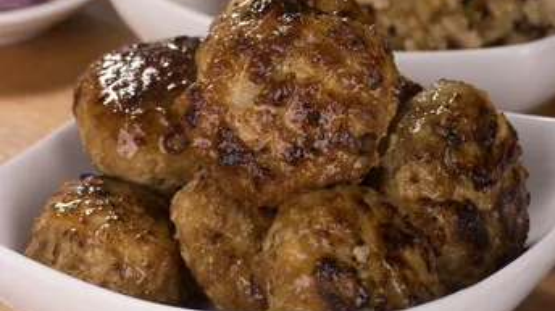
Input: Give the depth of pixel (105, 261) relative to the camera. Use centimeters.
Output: 49.0
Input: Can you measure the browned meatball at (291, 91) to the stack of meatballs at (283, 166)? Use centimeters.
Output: 1.6
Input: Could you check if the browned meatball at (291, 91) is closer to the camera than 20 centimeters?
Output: No.
